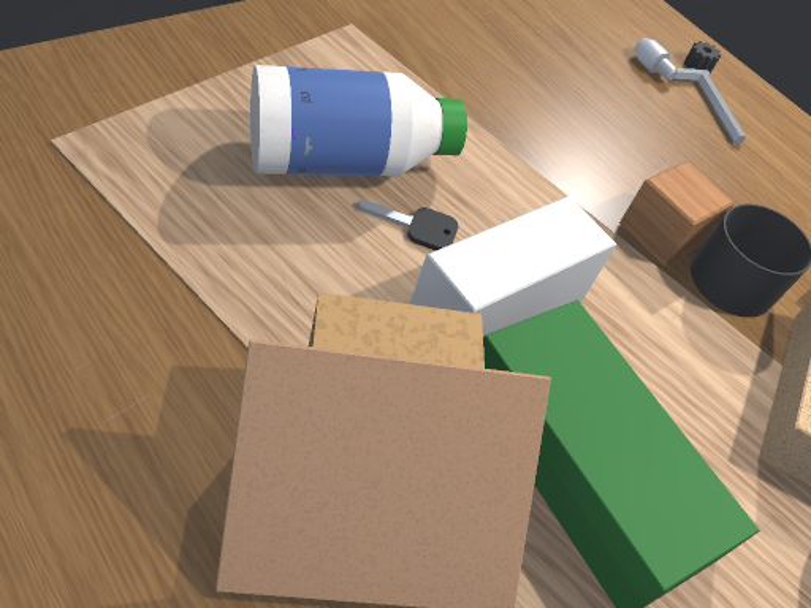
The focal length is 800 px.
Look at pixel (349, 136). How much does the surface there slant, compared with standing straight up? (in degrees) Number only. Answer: 26
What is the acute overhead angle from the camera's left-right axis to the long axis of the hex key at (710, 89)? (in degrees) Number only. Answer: 80
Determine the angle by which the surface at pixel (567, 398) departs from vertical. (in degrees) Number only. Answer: 90
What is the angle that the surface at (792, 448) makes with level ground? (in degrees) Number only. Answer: 90
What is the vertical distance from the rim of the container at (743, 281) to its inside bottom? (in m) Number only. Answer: 0.03
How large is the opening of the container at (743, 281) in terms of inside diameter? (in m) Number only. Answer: 0.05
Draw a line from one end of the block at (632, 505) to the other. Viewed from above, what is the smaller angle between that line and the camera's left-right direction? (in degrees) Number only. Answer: 60
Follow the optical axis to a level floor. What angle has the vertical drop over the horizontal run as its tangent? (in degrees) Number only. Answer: 51
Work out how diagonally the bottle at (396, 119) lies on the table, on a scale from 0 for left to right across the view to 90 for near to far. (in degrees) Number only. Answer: 11
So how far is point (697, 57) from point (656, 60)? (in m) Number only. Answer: 0.04
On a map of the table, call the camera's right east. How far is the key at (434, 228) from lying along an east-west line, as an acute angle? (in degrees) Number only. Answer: 17
